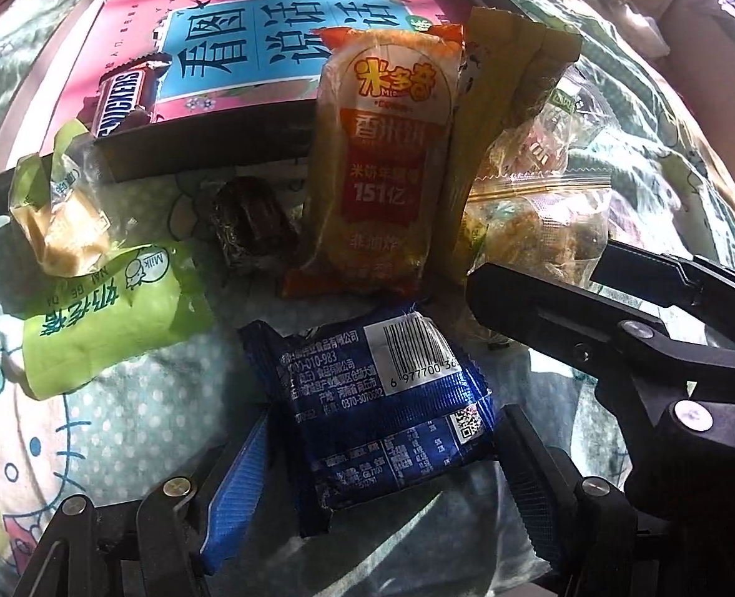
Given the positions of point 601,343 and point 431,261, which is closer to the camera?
point 601,343

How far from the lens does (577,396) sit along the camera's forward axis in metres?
0.144

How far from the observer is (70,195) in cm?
9.7

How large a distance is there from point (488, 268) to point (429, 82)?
6.1 cm

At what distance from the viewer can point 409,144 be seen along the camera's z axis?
11.2cm

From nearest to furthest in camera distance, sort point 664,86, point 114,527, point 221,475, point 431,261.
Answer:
point 114,527, point 221,475, point 431,261, point 664,86

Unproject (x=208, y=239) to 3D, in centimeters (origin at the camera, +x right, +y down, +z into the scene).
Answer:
(-6.0, -2.2, 13.4)

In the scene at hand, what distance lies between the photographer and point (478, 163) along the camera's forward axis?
111mm

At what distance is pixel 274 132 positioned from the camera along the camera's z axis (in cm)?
13.0

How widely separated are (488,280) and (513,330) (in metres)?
0.016

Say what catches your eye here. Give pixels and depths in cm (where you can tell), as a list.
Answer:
- wrapper [59,231]
- dark foil sweet [249,222]: 12.4 cm
- olive-yellow packet [493,132]: 10.6 cm
- dark blue snack packet [380,413]: 10.7 cm
- green milk-candy packet [112,313]: 11.0 cm
- orange rice-cracker packet [380,150]: 11.0 cm

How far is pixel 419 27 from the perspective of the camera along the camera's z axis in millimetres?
212

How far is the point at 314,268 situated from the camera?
12.5cm

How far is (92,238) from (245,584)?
129 millimetres

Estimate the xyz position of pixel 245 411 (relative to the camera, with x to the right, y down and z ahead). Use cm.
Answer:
(-4.0, 3.6, 11.7)

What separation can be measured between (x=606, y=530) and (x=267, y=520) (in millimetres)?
101

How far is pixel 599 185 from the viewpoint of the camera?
12.6 cm

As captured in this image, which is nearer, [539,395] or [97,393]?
[97,393]
